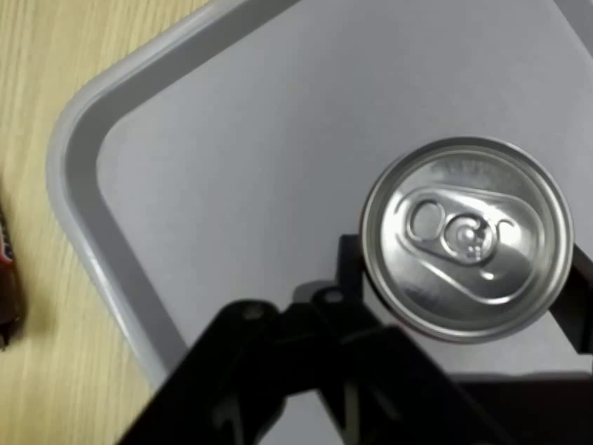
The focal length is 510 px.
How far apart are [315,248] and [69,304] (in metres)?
0.141

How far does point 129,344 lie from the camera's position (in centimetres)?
28.3

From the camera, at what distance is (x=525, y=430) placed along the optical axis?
83mm

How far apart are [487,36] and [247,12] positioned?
131 millimetres

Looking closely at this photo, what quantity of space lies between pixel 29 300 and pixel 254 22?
200mm

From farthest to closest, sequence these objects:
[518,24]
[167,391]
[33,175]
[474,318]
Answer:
1. [33,175]
2. [518,24]
3. [474,318]
4. [167,391]

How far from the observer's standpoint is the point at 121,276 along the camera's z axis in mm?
288

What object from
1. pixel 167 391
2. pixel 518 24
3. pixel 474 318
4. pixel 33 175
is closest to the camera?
pixel 167 391

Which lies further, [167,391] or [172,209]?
[172,209]

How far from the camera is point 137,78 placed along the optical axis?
298mm

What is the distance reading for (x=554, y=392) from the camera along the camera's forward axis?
0.091 metres

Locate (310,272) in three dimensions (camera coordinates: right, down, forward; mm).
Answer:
(8, 27, 281)

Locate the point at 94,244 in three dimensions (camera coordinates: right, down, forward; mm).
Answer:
(-106, 11, 288)

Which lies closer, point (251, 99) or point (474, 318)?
point (474, 318)

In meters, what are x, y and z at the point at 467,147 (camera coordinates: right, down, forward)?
(0.046, -0.020, 0.136)

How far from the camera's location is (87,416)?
0.986 ft

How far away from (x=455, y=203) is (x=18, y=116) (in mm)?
275

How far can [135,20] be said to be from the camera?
303 mm

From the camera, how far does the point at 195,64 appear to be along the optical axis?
0.972ft

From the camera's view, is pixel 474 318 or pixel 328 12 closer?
pixel 474 318

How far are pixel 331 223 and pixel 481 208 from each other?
0.150 metres

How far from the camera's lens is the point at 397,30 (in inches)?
10.86

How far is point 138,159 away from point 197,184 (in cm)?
3.7
